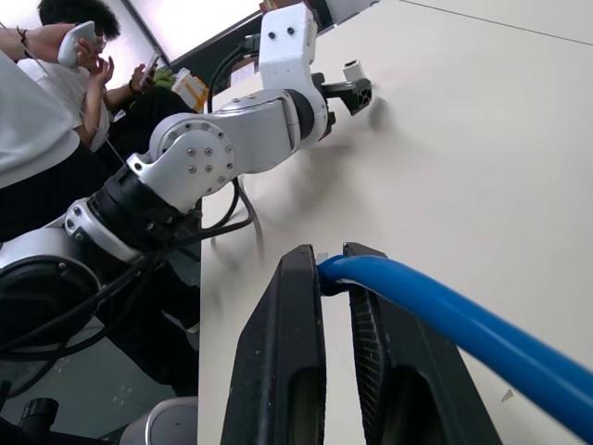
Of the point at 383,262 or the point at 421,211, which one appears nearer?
the point at 383,262

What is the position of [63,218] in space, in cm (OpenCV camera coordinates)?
(-17.5, -0.4, 27.7)

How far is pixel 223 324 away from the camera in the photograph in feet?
0.954

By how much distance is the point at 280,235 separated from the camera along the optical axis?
335 millimetres

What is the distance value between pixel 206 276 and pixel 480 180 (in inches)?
9.65

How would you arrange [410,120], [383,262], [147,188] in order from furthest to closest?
[410,120], [147,188], [383,262]

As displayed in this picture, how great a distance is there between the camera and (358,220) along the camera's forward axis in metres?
0.303

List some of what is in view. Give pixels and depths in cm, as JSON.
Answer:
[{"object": "coupler", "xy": [352, 72], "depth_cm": 40.6}]

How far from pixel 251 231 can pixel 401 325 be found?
0.299 meters

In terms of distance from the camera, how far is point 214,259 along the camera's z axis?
1.162 ft

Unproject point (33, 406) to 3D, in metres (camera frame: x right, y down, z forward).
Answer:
(-0.333, 0.236, 0.466)

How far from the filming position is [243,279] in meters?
0.317

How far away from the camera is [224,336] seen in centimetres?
28.2

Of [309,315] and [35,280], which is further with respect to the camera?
[35,280]

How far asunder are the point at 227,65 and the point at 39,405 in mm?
482

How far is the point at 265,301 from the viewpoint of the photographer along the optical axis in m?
0.072

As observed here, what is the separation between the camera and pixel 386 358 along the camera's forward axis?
6.0 centimetres

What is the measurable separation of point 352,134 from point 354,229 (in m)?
0.139
